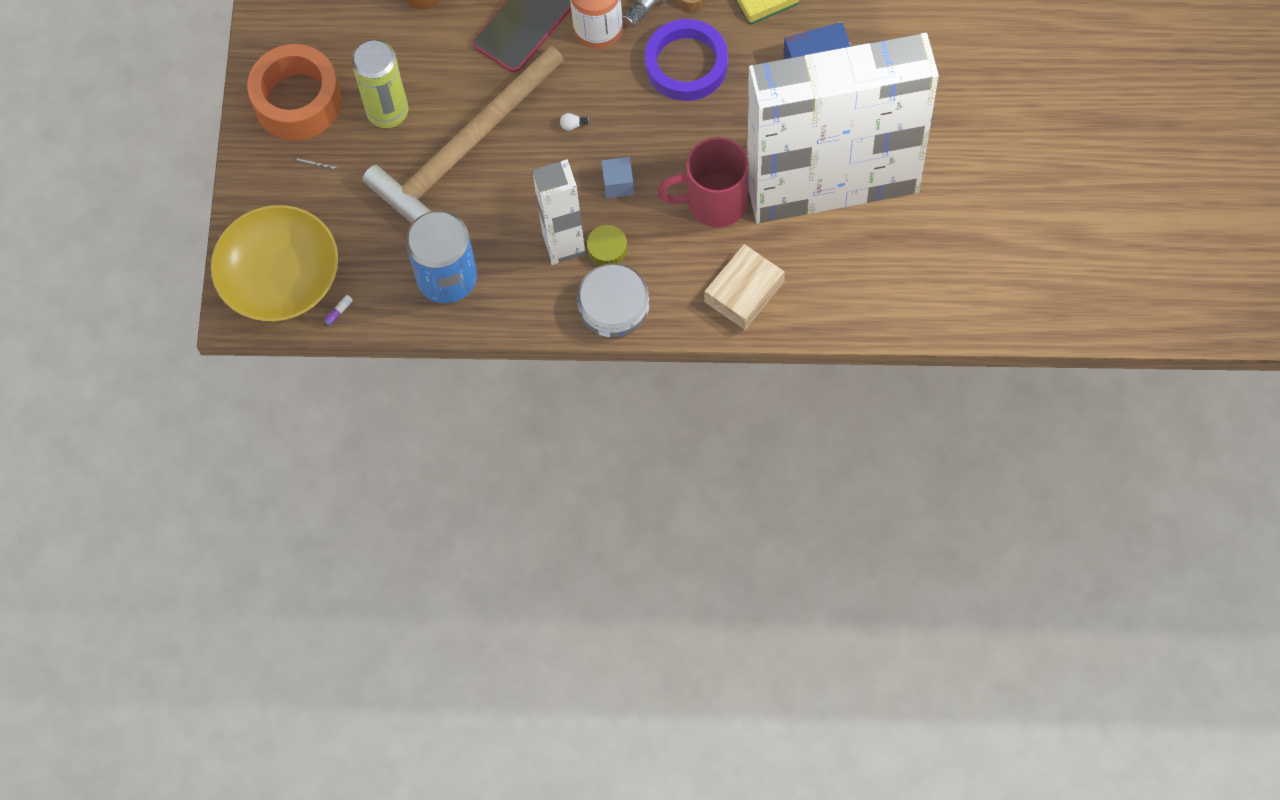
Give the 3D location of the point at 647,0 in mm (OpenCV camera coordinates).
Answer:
(9, -501, 3032)

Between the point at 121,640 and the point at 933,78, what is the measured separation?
154.1cm

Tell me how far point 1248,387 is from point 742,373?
755 mm

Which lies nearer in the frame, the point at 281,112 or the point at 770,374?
the point at 281,112

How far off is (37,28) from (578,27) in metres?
1.28

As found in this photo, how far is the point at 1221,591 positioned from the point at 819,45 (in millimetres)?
1087

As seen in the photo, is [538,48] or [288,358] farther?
[288,358]

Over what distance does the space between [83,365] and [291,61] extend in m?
0.88

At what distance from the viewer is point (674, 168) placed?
2.97m

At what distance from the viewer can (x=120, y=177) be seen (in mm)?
3805

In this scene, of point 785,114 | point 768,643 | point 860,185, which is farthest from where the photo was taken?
point 768,643

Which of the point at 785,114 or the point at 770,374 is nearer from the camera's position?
the point at 785,114

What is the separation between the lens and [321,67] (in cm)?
298.6

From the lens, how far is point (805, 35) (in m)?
2.96

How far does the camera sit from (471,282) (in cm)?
289.8

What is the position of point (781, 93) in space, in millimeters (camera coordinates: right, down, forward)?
(157, -339, 2676)

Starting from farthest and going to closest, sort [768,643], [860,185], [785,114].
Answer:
[768,643] → [860,185] → [785,114]

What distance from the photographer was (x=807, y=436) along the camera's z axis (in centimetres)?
360.4

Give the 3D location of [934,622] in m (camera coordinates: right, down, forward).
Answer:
(0.425, 0.321, 3.490)

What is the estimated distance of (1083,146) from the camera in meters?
2.96

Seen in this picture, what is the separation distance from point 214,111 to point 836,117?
1442 mm

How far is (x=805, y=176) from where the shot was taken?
284.5cm

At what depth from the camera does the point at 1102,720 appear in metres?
3.43
